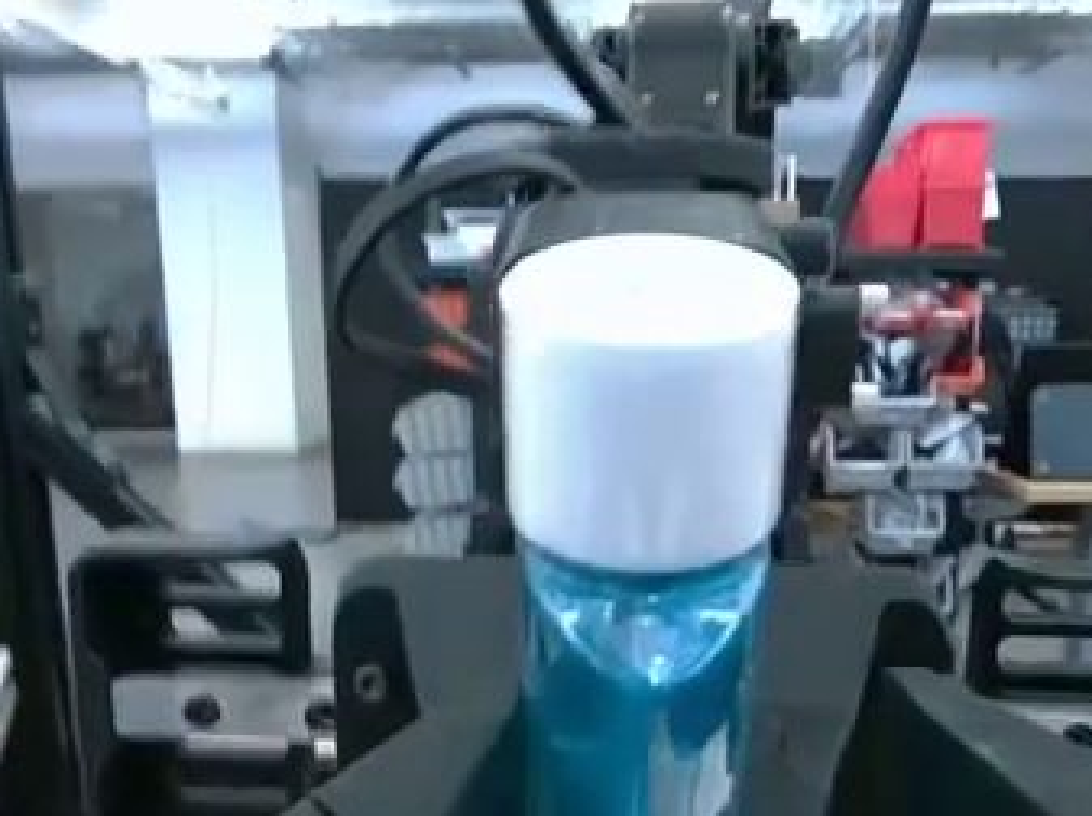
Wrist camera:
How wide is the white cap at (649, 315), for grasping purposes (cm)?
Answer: 2.3cm
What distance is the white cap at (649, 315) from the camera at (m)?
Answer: 0.079m
